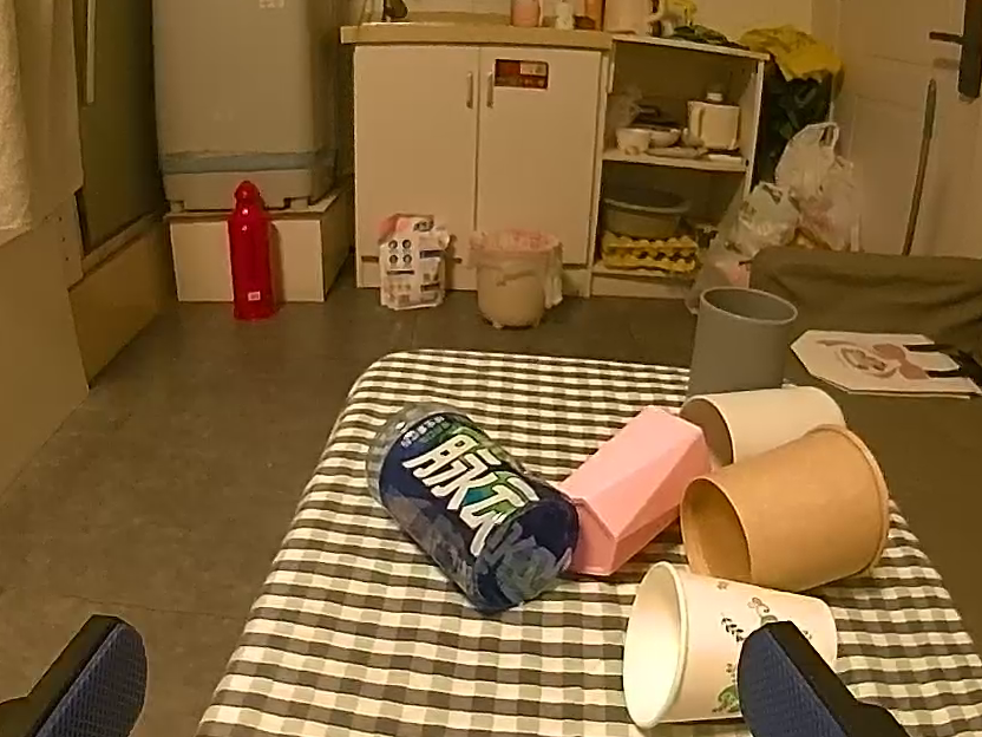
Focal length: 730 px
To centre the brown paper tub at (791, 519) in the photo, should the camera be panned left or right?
Right

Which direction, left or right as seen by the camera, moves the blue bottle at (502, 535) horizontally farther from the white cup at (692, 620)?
Left

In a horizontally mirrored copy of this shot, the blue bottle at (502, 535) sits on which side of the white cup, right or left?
Right

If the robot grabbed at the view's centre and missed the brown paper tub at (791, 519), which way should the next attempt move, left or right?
Right

